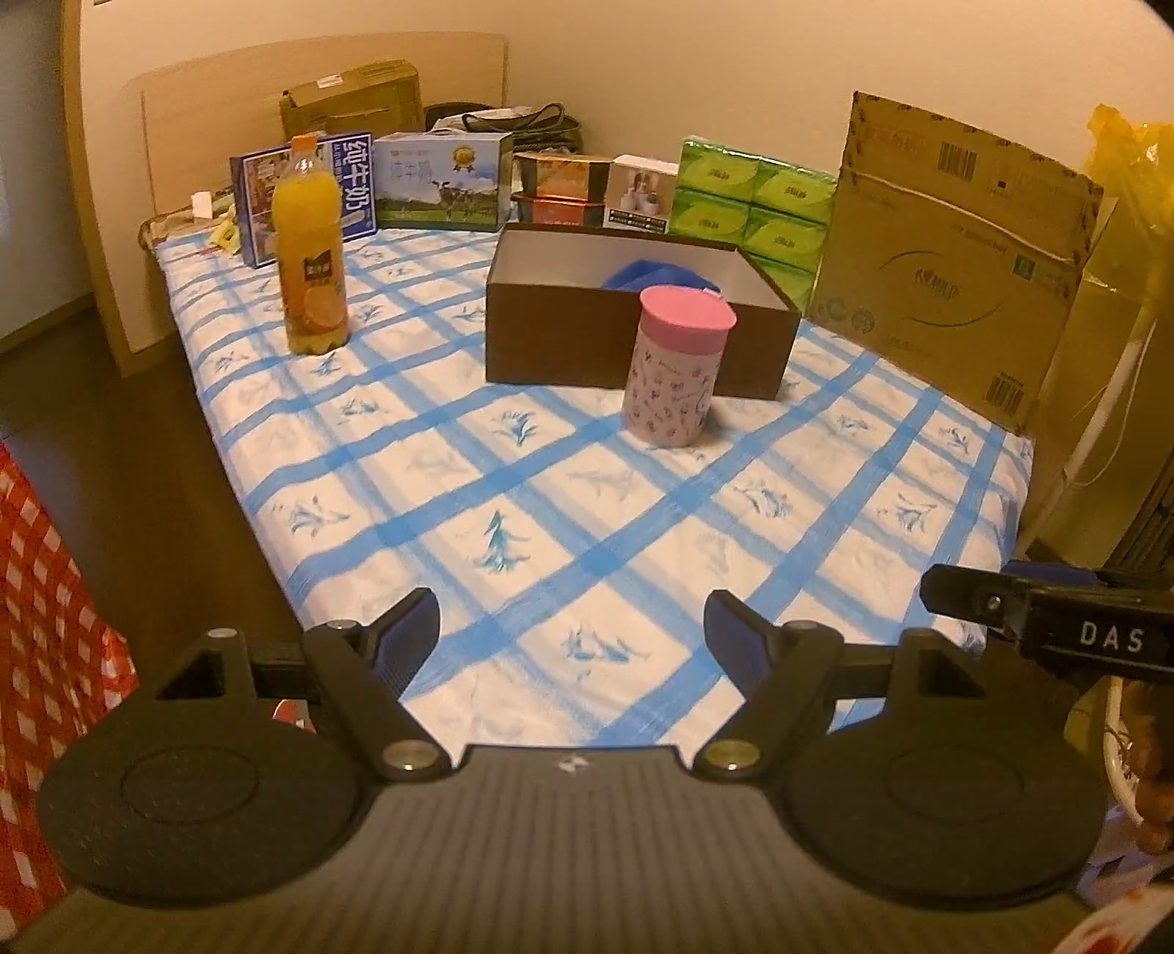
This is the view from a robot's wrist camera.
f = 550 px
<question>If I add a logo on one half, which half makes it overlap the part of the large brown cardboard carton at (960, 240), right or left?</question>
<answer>right</answer>
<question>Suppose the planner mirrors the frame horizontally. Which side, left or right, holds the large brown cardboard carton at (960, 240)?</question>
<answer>left</answer>
